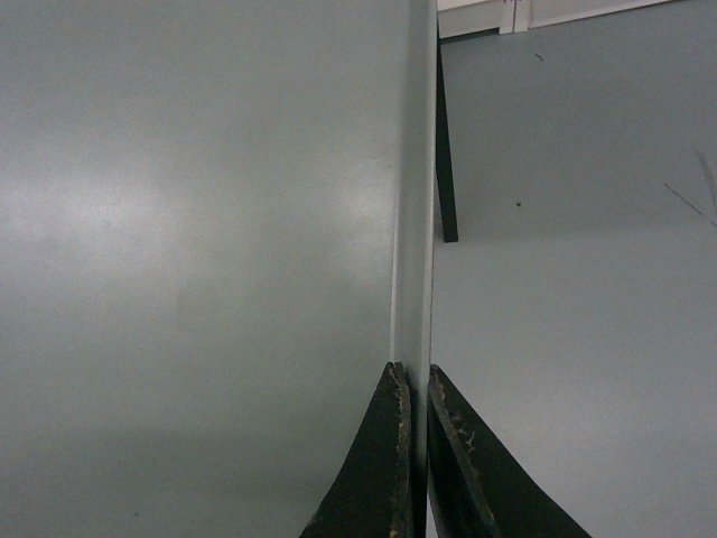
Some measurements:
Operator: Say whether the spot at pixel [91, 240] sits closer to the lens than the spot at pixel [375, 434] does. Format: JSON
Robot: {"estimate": false}
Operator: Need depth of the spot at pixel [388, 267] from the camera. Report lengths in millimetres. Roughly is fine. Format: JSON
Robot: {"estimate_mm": 110}
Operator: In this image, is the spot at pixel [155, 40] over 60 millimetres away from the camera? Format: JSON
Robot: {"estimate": true}
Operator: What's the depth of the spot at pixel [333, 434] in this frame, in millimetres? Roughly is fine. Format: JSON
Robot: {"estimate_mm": 104}
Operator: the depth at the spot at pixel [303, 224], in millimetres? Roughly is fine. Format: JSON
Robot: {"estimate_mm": 116}
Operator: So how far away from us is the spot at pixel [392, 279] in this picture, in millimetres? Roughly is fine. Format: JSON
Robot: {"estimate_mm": 109}
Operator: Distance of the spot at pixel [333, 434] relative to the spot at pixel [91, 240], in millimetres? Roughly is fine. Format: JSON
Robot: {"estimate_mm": 85}
